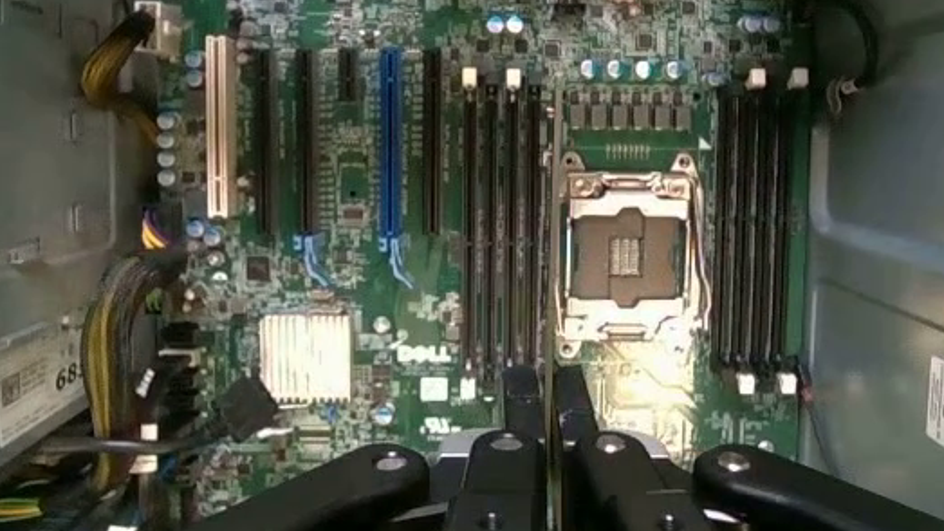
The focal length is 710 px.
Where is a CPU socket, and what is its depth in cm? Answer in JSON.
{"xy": [634, 250], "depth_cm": 35.0}
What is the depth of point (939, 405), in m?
0.249
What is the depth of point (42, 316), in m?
0.270
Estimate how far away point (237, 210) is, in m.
0.348
